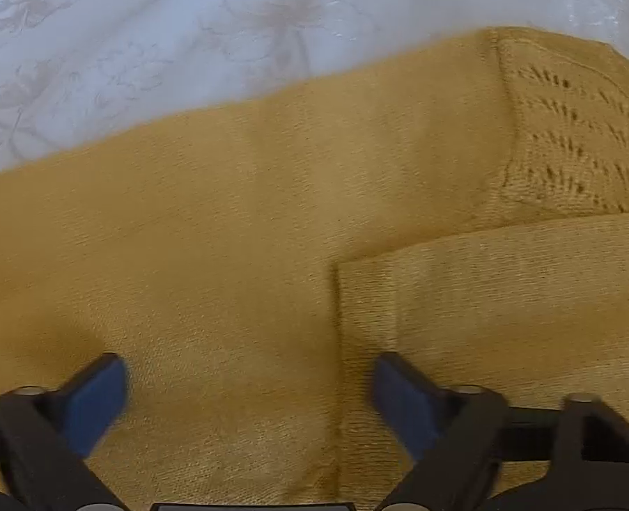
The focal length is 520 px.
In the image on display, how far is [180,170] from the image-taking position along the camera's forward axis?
0.17 meters

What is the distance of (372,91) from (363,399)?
0.10 metres

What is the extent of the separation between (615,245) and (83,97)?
20.4 cm

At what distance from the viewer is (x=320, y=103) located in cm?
17.5

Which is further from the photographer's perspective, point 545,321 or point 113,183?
point 113,183

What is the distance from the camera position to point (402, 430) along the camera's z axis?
0.11 m

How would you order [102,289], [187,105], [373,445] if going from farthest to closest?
[187,105] > [102,289] > [373,445]

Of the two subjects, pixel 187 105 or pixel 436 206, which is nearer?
pixel 436 206

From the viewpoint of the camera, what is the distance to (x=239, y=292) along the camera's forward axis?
15.0 centimetres

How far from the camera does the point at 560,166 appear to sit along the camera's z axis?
0.15 meters

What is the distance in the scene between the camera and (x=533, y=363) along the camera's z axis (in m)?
0.13

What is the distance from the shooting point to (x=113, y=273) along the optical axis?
0.507 feet

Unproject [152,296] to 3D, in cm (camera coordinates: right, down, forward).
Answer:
(-4.8, 1.3, 15.1)

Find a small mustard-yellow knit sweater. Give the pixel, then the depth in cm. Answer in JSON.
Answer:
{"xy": [187, 234], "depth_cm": 15.9}

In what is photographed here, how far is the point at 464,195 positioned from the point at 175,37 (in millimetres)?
138

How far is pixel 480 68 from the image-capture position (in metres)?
0.17

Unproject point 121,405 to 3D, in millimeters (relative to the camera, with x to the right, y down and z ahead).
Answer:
(-51, 41, 129)
